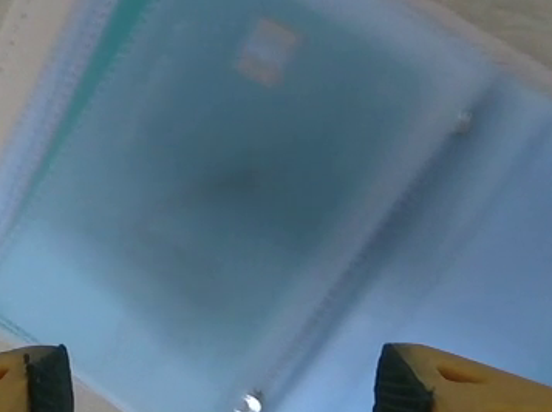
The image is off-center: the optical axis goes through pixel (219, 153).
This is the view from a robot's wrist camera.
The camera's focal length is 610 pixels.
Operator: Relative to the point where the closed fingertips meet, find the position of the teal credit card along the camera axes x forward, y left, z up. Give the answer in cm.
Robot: (2.2, 0.6, 3.3)
